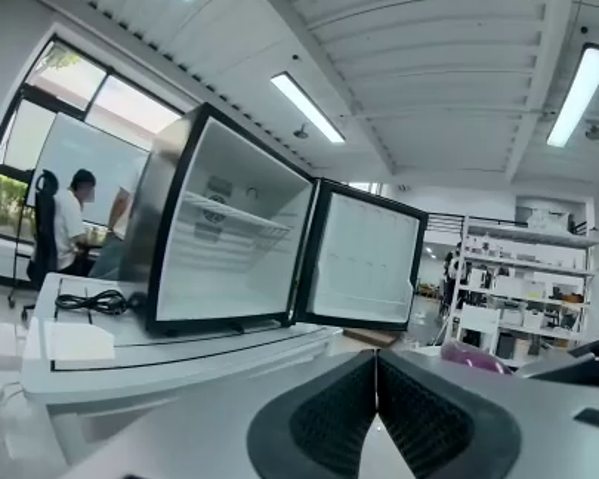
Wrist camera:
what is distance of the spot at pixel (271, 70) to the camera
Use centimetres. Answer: The spot at pixel (271, 70) lies at roughly 230.5 cm from the camera.
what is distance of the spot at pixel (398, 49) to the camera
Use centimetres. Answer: The spot at pixel (398, 49) lies at roughly 148.5 cm from the camera.
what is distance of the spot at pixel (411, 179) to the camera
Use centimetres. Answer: The spot at pixel (411, 179) lies at roughly 337.7 cm from the camera.
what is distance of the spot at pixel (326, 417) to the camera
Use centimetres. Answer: The spot at pixel (326, 417) lies at roughly 7.0 cm from the camera.
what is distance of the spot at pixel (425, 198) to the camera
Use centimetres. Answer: The spot at pixel (425, 198) lies at roughly 343.4 cm from the camera.
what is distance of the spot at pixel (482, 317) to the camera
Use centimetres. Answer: The spot at pixel (482, 317) lies at roughly 152.8 cm from the camera.
